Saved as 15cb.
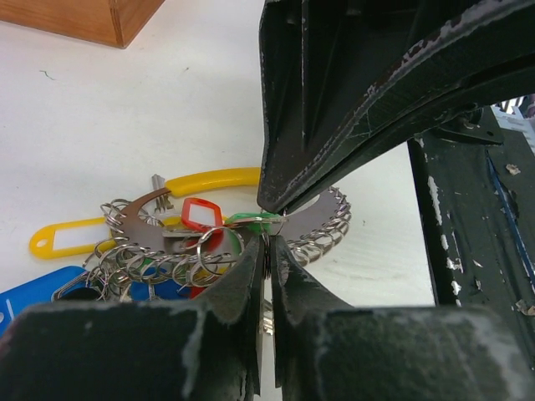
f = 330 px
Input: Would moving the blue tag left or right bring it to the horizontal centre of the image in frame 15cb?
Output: right
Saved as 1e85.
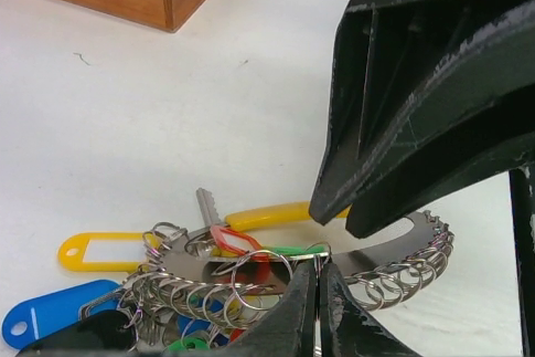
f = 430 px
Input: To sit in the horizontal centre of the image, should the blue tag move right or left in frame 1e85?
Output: right
